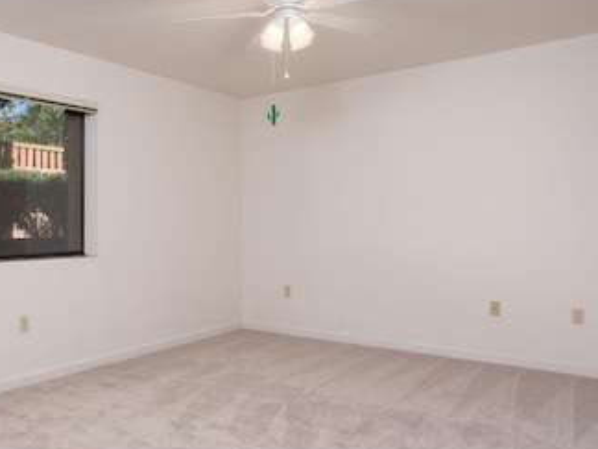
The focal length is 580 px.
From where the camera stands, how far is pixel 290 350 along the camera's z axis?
191 inches

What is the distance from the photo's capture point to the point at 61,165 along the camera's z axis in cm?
402

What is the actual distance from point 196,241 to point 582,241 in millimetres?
2923

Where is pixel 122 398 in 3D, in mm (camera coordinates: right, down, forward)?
(-1067, 1052, 3360)

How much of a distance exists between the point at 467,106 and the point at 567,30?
0.82 meters

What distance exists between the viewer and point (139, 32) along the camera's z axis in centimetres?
355

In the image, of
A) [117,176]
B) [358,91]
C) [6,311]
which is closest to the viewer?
[6,311]

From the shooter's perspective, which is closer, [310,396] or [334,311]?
[310,396]

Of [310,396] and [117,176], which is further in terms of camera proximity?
[117,176]

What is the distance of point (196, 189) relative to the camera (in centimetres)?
517

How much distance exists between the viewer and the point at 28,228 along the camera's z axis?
12.4 ft

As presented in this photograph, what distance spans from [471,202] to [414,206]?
432 millimetres

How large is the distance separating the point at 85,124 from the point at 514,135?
10.4 ft

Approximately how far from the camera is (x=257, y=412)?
3248mm

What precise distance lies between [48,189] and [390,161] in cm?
279

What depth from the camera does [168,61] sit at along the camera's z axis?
4.26 metres

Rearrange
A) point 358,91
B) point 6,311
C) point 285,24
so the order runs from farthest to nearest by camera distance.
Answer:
point 358,91 → point 6,311 → point 285,24

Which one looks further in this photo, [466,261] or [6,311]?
[466,261]

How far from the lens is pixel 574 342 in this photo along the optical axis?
4.42 metres

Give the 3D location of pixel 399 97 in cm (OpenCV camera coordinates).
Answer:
(79, -105, 500)

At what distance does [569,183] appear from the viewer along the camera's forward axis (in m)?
4.42

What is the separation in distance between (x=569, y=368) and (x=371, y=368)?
1.31 m

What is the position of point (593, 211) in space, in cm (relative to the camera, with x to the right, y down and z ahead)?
(192, -9, 436)
